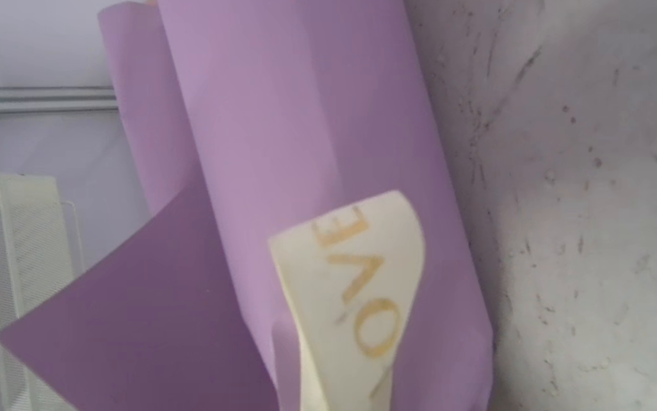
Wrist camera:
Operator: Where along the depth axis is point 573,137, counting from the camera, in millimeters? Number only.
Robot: 121
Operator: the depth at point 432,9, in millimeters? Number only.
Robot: 158
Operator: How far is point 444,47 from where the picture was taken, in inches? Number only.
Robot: 6.2
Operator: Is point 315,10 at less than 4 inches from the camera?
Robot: No
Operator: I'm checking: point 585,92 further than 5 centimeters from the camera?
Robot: Yes
